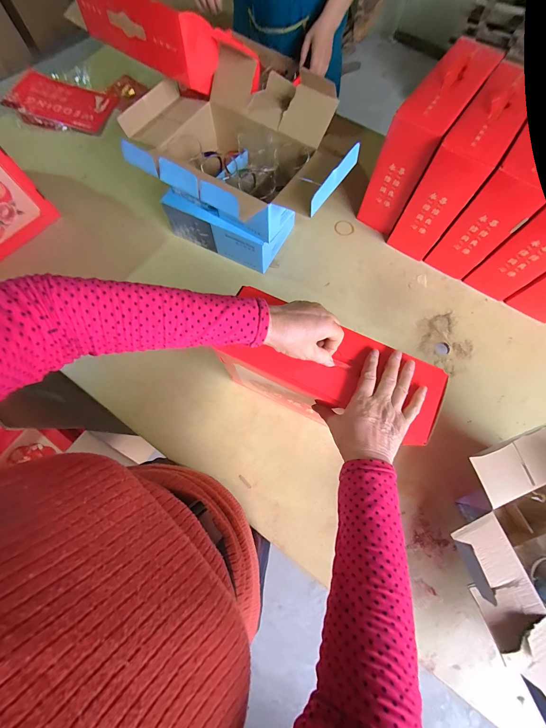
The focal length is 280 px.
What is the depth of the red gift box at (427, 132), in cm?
71.7
